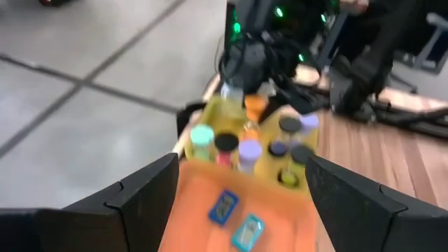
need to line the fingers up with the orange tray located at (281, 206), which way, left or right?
Right.
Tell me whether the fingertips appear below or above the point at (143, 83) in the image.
Below.
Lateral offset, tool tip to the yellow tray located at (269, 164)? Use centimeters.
Right by 8.9 cm.
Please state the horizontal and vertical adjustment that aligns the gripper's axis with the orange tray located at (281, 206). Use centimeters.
Right by 9.8 cm; down by 23.9 cm.
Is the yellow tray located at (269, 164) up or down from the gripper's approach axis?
Down.
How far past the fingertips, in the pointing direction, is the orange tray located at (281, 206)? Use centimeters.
26.8 cm.
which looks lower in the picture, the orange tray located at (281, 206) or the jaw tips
The orange tray located at (281, 206).
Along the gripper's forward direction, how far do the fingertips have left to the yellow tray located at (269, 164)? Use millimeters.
358 mm.
